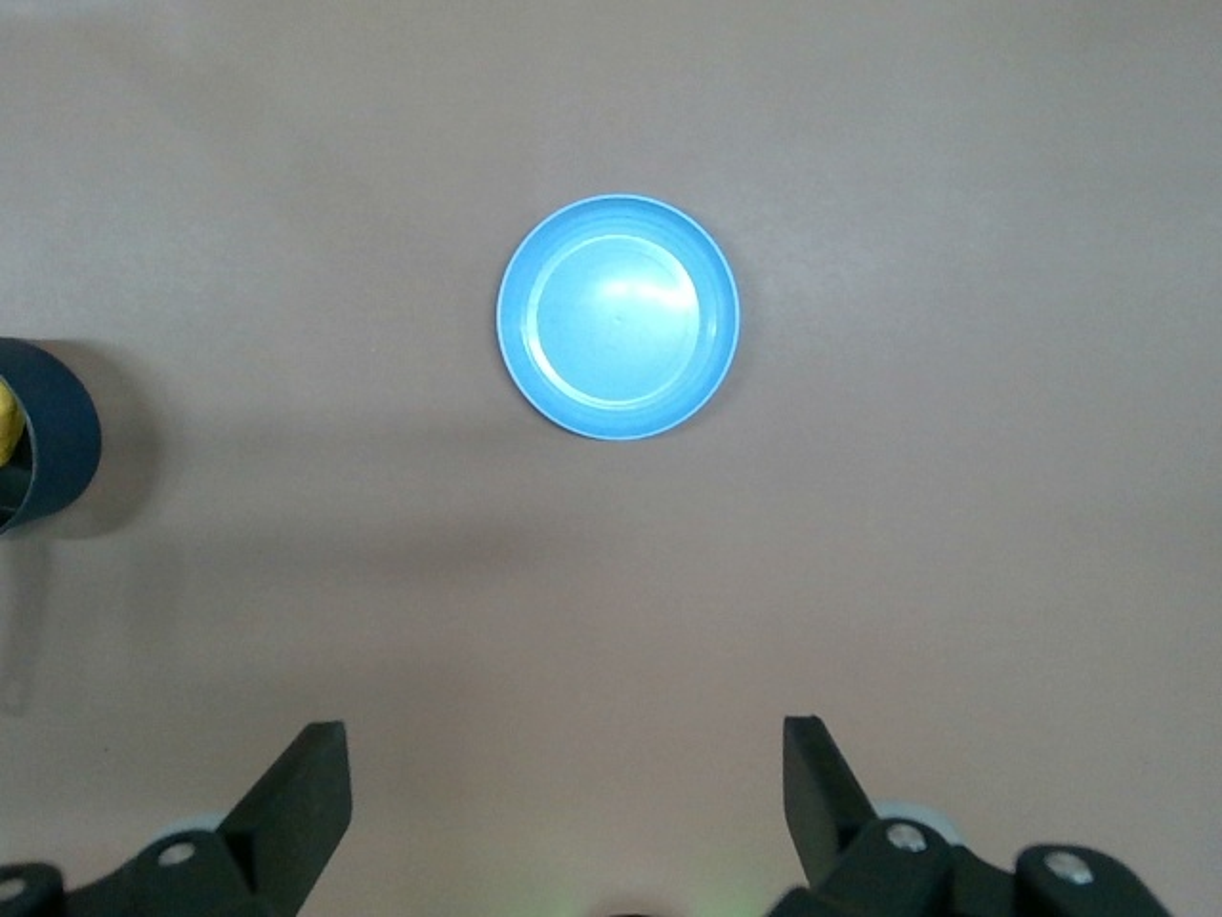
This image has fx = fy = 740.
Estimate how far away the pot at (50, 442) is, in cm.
62.3
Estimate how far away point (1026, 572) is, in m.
0.661
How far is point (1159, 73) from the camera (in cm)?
59.0
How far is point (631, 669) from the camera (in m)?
0.677
